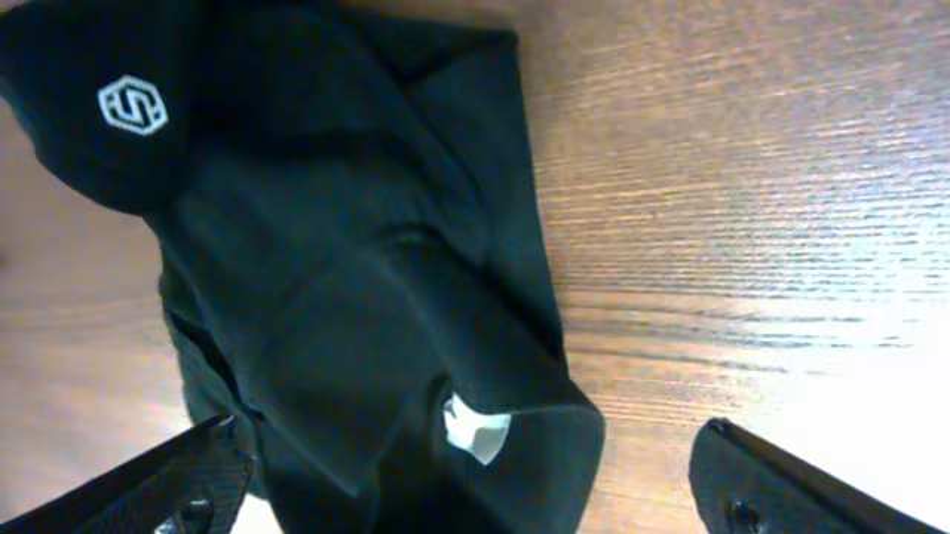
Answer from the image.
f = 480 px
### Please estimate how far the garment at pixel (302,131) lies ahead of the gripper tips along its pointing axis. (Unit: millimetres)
103

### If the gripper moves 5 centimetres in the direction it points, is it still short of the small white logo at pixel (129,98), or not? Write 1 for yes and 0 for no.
1

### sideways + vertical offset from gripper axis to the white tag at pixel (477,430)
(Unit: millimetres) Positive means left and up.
[-2, -69]

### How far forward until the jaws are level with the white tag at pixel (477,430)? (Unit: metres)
0.076

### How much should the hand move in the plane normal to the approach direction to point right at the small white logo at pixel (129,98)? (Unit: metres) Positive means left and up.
[0.108, 0.057]

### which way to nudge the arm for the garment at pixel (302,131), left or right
left

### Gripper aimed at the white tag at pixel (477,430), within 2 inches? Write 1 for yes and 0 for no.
0

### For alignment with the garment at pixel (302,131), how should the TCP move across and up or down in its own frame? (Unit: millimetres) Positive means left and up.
[61, 44]

